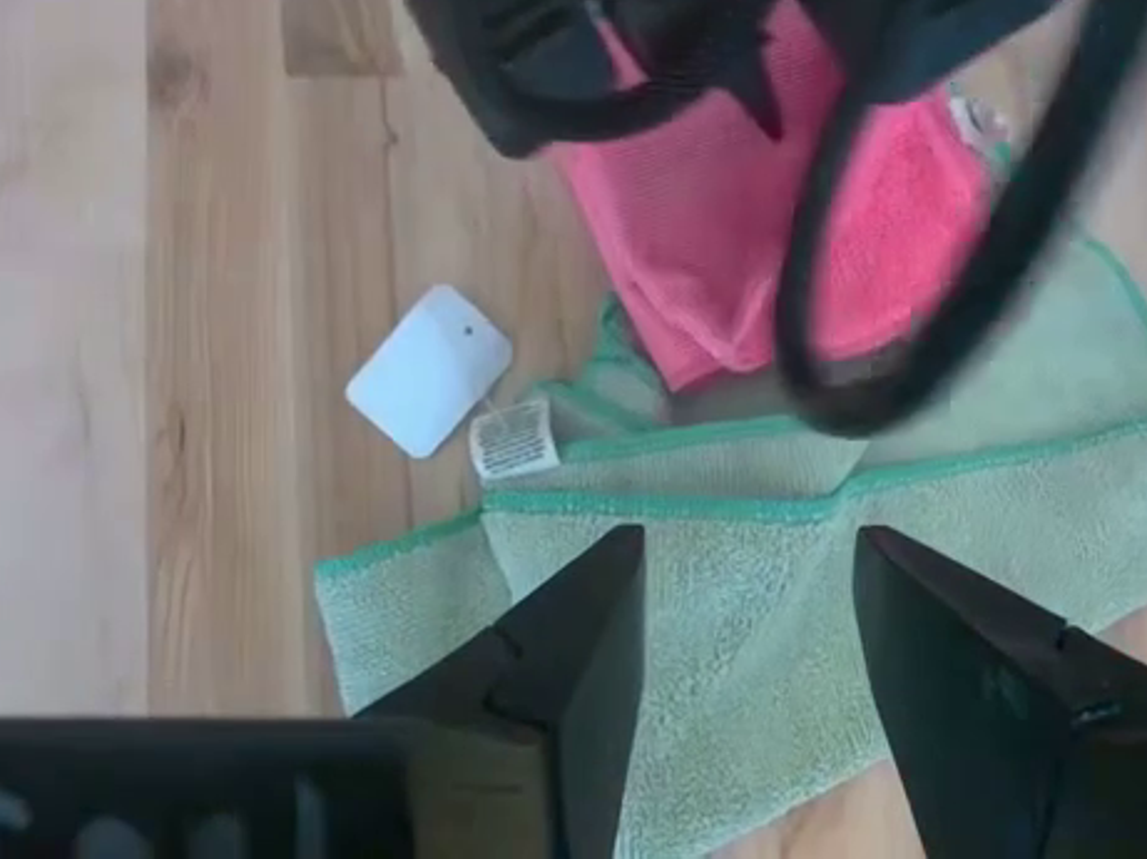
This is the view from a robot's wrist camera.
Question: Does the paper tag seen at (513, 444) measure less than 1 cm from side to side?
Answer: No

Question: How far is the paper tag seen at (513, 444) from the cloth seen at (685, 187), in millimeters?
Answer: ~102 mm

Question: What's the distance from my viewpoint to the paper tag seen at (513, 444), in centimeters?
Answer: About 23.7 cm from the camera.

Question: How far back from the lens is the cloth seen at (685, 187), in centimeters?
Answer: Approximately 26.6 cm.

